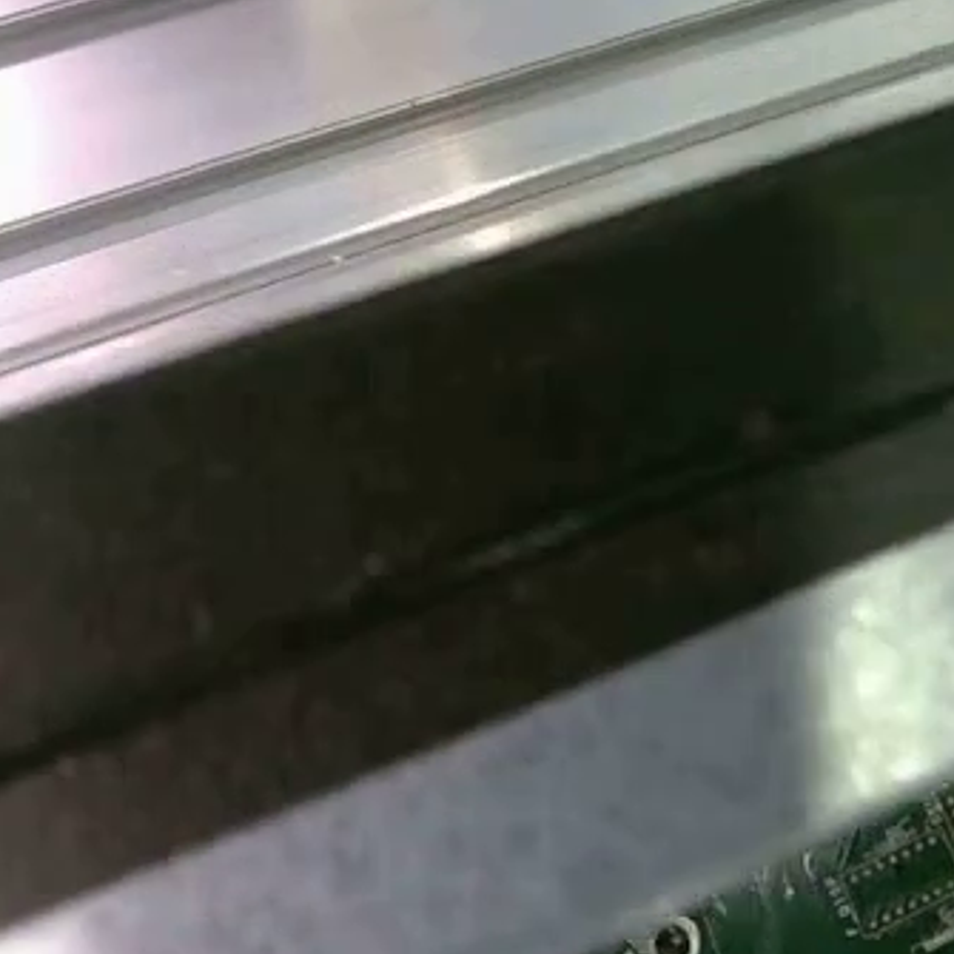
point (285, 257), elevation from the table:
0.000 m.
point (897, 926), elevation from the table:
0.016 m.
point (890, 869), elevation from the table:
0.016 m.
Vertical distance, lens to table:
0.198 m.
